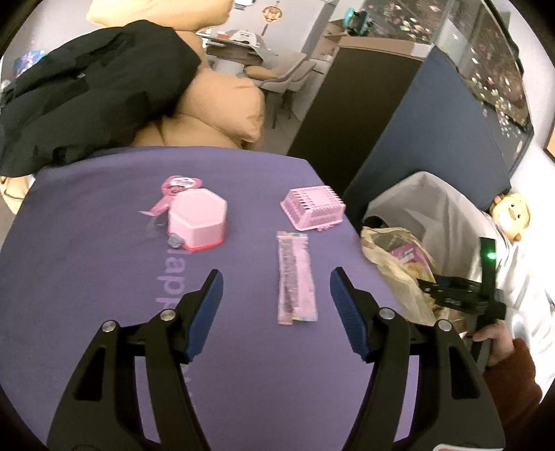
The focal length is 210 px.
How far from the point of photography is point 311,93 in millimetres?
2418

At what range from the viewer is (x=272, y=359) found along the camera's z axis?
157mm

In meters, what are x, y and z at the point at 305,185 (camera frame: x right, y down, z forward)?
(0.054, -0.065, 0.373)

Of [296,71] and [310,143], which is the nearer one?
[310,143]

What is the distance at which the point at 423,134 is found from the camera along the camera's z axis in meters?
0.369

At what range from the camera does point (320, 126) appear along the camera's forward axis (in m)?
0.651

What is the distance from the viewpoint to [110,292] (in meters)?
0.145

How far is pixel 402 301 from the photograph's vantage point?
248 millimetres

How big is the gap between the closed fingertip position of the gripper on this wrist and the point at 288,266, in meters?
0.095

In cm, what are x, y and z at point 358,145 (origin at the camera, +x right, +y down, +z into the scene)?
(19.6, -18.0, 45.3)

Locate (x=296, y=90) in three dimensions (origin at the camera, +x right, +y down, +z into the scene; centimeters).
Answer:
(26.2, -163.5, 230.2)

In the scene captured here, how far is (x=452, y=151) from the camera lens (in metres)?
0.404

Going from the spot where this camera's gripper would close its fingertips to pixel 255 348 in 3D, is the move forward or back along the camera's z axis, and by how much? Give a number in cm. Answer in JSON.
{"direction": "forward", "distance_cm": 3.1}

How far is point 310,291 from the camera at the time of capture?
0.203 metres

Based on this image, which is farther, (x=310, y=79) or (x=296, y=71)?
(x=310, y=79)

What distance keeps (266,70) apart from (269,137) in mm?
733

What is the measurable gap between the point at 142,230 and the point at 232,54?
259.1cm

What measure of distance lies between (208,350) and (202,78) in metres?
0.613

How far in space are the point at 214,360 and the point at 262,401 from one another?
5.3 centimetres

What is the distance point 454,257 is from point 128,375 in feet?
1.654

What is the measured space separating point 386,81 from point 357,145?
0.589 feet

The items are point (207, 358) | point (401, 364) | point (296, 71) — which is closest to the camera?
point (401, 364)

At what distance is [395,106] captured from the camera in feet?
1.092

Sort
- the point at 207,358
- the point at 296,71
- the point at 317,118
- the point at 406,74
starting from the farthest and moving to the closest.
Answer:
the point at 296,71
the point at 317,118
the point at 406,74
the point at 207,358

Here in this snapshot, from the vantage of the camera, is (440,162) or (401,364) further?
(440,162)

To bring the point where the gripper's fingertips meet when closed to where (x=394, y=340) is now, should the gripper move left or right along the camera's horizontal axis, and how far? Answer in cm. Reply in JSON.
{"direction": "right", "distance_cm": 4.1}

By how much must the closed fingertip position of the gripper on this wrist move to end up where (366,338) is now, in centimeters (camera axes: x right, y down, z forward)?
(3.4, 0.8, -6.7)
